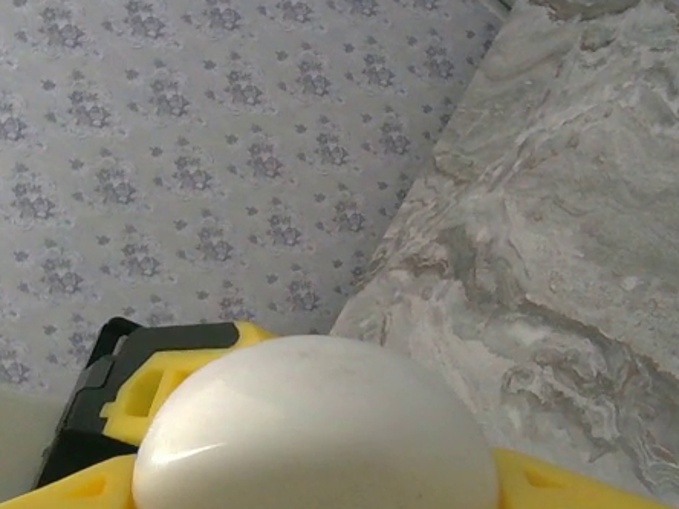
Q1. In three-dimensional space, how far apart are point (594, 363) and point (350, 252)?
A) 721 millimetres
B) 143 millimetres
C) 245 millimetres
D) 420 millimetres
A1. D

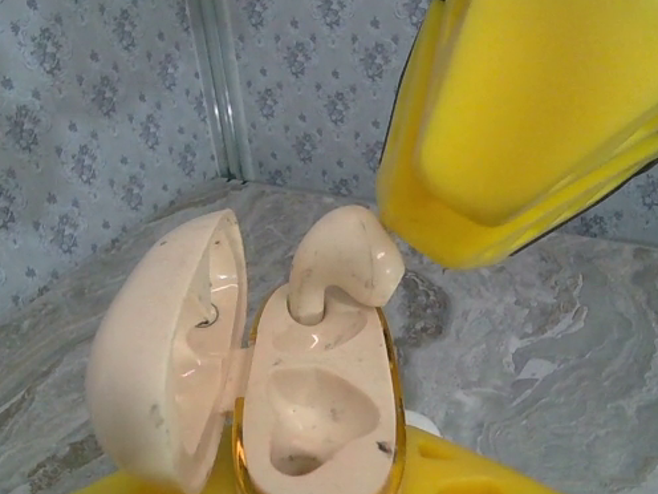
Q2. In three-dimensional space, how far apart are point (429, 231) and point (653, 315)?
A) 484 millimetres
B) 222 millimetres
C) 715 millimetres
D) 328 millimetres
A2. A

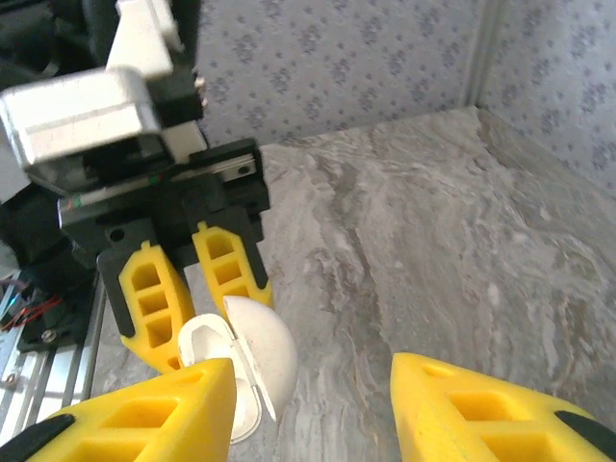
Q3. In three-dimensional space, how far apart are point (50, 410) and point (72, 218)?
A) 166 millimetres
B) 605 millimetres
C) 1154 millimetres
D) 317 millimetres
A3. D

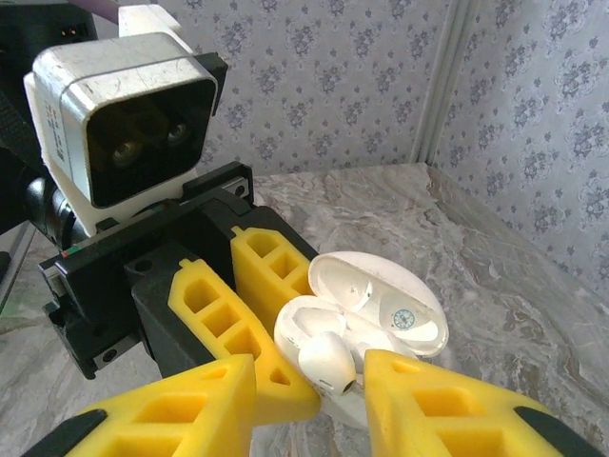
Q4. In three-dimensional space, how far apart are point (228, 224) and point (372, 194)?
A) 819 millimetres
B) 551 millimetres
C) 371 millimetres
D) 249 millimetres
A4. B

